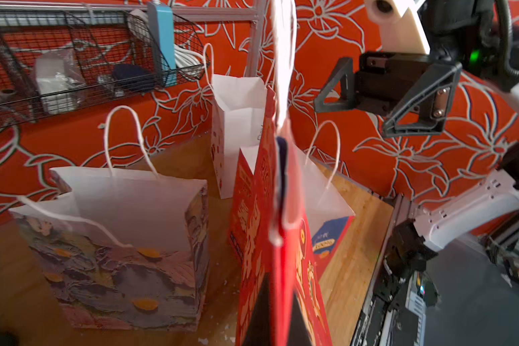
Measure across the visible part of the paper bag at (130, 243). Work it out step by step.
True size ≈ 29.8 cm
Endpoints: (57, 167), (199, 316)
Size in pixels = √((199 - 57)² + (316 - 167)²) = 206 px
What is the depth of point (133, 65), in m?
0.507
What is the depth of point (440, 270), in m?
0.626
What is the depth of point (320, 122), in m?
0.915
